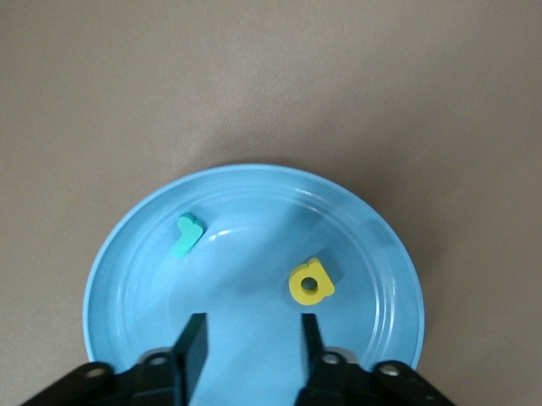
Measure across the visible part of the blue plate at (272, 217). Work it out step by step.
Physical size ≈ 18.7 cm
Edge pixels: (86, 289), (417, 280)
Size in the image = √((417 − 86)² + (289 − 280)²) = 331 px
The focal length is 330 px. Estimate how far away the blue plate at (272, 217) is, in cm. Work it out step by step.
Depth = focal length × physical size ÷ size in the image = 330 × 18.7 ÷ 331 = 18.6 cm
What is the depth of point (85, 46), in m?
0.184
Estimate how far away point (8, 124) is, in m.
0.192
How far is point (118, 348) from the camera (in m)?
0.203
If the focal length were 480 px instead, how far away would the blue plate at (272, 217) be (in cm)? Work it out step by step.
Depth = focal length × physical size ÷ size in the image = 480 × 18.7 ÷ 331 = 27.1 cm
